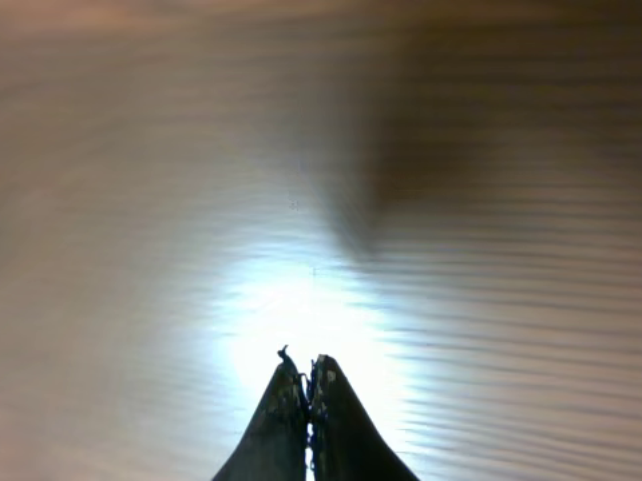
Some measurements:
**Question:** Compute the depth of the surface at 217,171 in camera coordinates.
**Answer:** 13.3 centimetres

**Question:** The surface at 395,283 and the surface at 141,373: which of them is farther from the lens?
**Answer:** the surface at 141,373

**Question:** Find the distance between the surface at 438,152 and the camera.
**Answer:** 12.2 centimetres

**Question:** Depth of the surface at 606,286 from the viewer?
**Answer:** 12.5 centimetres

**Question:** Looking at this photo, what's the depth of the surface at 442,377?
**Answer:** 13.9 centimetres

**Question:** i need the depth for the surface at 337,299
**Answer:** 13.8 centimetres

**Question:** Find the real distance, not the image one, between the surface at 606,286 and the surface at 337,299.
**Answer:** 7.5 centimetres

